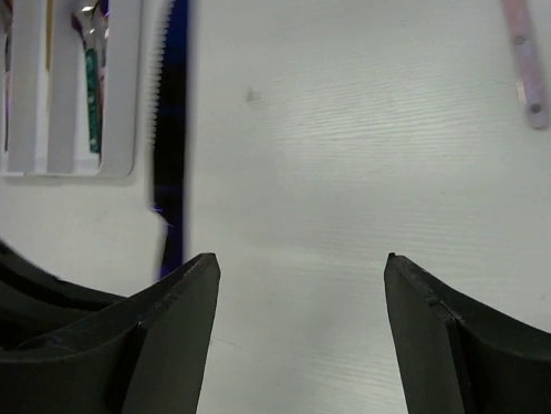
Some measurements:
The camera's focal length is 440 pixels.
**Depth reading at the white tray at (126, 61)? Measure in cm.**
The white tray at (126, 61) sits about 45.1 centimeters away.

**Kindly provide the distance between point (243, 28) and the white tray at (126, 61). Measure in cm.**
Best guess: 13.8 centimeters.

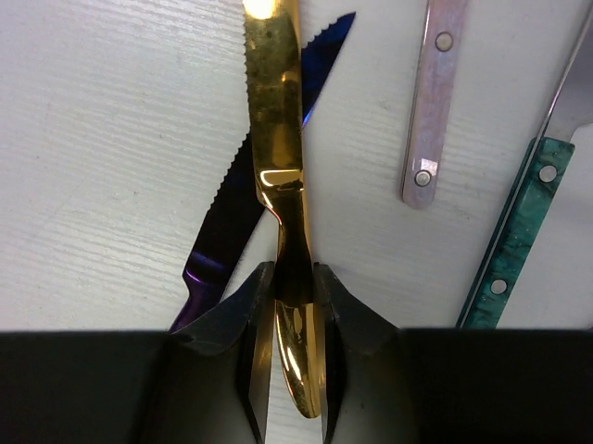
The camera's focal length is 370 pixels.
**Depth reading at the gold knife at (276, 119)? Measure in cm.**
The gold knife at (276, 119) sits about 12.9 centimeters away.

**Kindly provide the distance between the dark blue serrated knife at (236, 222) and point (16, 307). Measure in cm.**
Best guess: 10.8 centimeters.

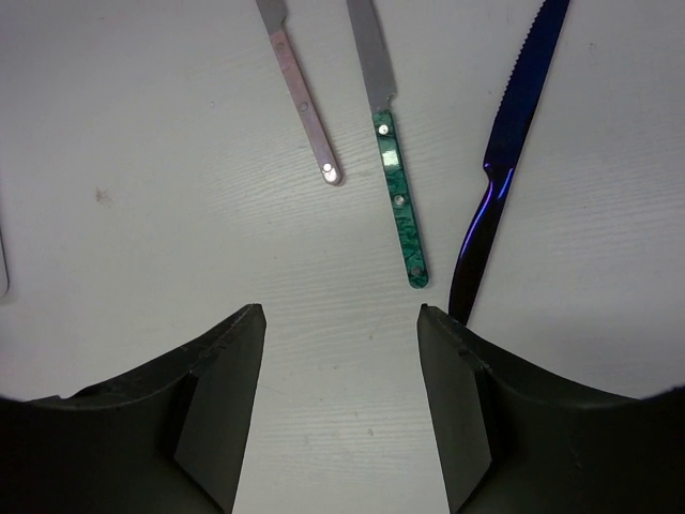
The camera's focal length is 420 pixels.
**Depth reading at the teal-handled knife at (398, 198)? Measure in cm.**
The teal-handled knife at (398, 198) sits about 26.6 centimeters away.

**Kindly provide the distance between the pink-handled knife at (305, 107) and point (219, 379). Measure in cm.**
Best guess: 22.8 centimeters.

